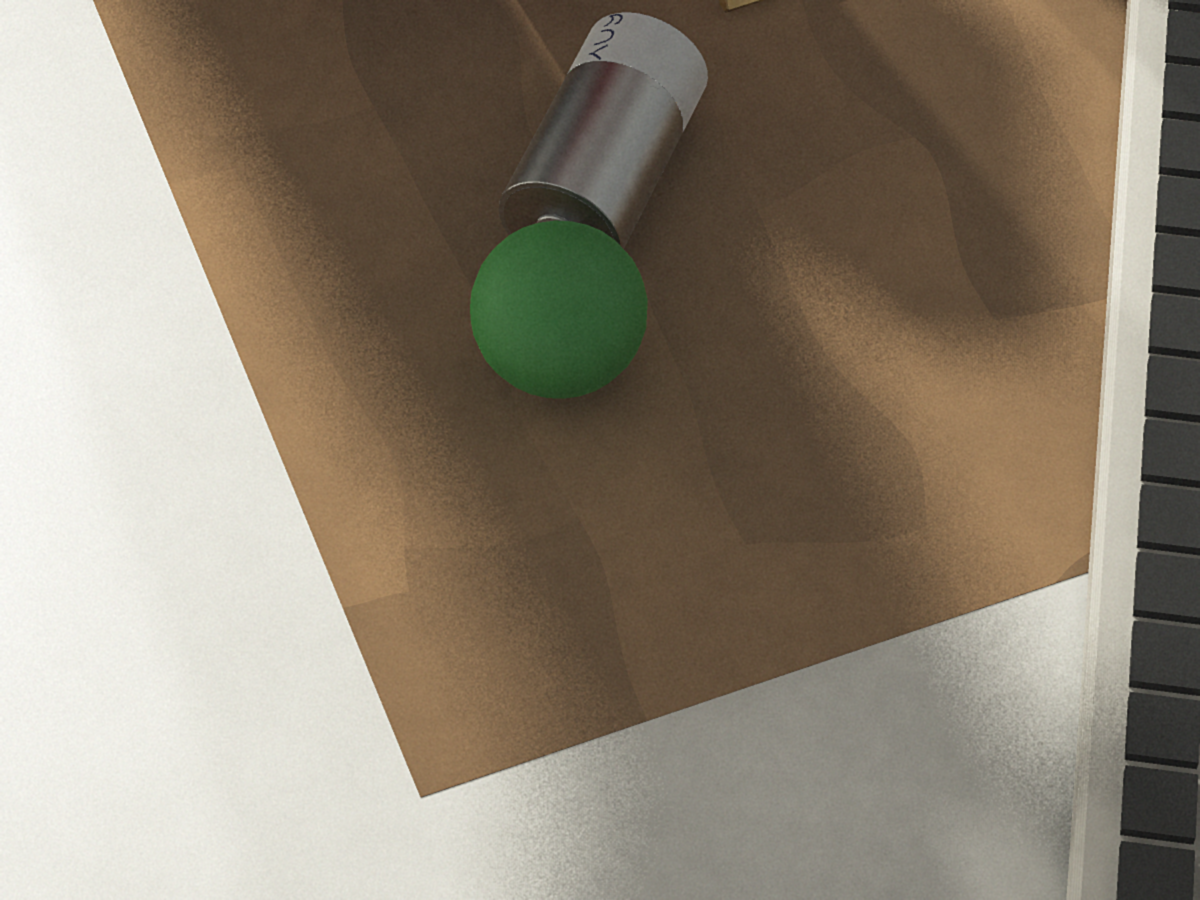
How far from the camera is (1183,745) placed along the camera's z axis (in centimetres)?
71.3

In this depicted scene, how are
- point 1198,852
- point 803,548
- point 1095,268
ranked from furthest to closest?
1. point 1095,268
2. point 803,548
3. point 1198,852

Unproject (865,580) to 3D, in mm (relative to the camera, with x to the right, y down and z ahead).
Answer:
(62, 31, 757)

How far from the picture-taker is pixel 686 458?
2.549ft

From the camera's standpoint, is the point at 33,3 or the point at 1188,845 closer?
the point at 1188,845

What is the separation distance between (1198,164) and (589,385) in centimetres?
16.8

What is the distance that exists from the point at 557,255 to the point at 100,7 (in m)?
0.176

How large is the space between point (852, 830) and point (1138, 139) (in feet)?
0.681

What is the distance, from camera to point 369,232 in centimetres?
81.6

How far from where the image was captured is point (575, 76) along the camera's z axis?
2.654 ft

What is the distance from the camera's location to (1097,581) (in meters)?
0.742

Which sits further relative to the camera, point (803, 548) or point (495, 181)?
point (495, 181)

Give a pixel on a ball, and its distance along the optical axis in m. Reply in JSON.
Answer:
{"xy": [558, 309], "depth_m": 0.754}

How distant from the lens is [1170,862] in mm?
696

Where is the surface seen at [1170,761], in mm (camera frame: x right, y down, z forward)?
(126, 69, 712)

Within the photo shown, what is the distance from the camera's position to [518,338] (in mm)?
758

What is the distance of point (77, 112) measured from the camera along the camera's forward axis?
839mm

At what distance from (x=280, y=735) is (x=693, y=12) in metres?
0.243
